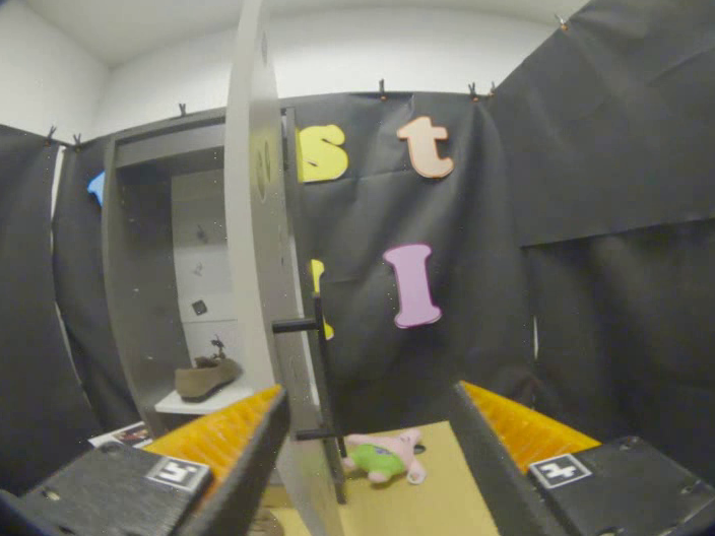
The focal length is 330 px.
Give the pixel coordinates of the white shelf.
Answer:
[204,407]

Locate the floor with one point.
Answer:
[412, 522]

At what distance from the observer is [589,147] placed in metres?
0.640

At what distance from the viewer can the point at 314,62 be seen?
3.804 feet

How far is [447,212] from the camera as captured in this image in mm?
1105

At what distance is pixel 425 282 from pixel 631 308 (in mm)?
697

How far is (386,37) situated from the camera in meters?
1.179

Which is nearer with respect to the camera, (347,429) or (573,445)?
(573,445)

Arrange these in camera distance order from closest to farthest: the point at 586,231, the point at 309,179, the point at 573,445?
the point at 573,445 → the point at 586,231 → the point at 309,179

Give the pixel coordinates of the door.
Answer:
[266,298]

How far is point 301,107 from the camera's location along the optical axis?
1.084 m

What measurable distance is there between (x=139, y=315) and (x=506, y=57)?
6.178ft

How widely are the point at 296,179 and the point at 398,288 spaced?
0.675 m

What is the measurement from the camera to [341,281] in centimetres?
111.8

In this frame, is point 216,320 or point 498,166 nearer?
point 216,320

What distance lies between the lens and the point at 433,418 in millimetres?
1116

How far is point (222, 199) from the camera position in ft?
2.674

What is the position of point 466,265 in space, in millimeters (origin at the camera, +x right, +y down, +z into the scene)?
(389, -9, 1123)

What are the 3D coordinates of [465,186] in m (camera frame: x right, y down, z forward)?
(0.392, -0.339, 1.108)

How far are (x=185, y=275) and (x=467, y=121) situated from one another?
1.152 meters
